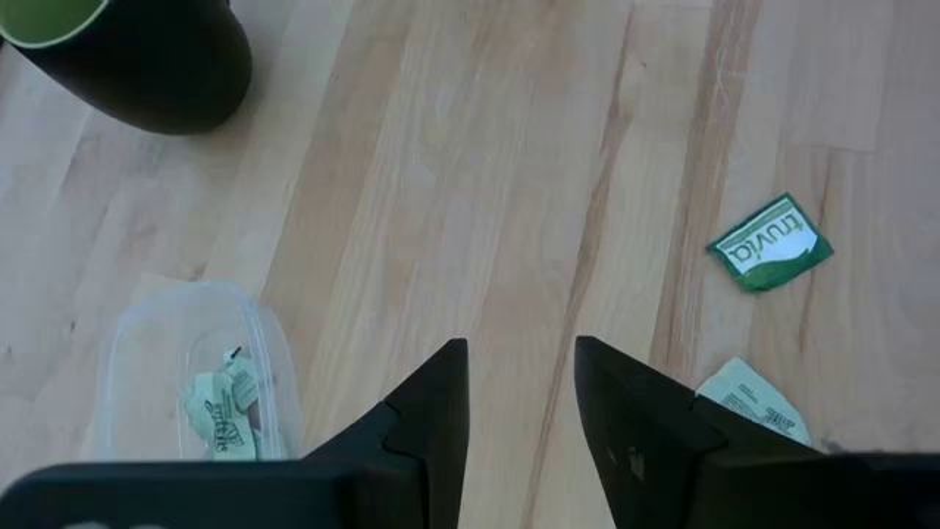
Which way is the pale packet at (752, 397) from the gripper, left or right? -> From what I can see, right.
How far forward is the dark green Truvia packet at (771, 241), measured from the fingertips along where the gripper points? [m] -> Something like 0.142 m.
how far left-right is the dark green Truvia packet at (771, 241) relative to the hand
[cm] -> Roughly 14.6 cm right for the dark green Truvia packet at (771, 241).
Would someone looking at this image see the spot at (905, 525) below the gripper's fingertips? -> Yes.
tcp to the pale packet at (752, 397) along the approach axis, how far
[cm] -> About 10.2 cm along the axis.
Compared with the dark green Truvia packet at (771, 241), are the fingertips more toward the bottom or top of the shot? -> The fingertips are nearer the bottom of the shot than the dark green Truvia packet at (771, 241).
